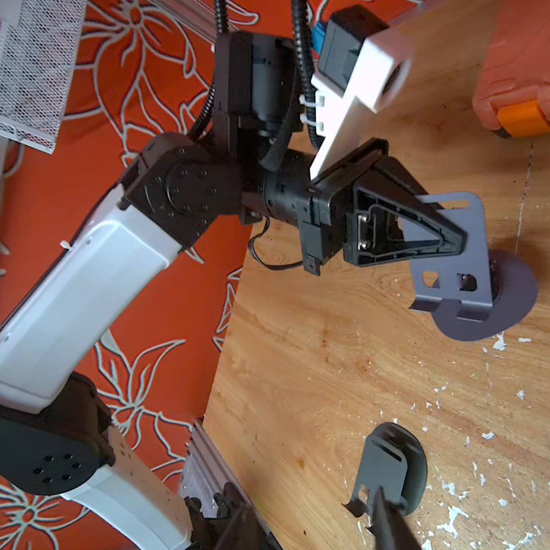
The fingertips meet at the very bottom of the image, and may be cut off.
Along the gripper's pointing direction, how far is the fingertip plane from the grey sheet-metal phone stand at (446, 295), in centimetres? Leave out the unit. 23.0
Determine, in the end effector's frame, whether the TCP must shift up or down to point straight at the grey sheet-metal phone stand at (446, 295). down
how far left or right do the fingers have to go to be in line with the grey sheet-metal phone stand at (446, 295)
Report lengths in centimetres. right by 11.3
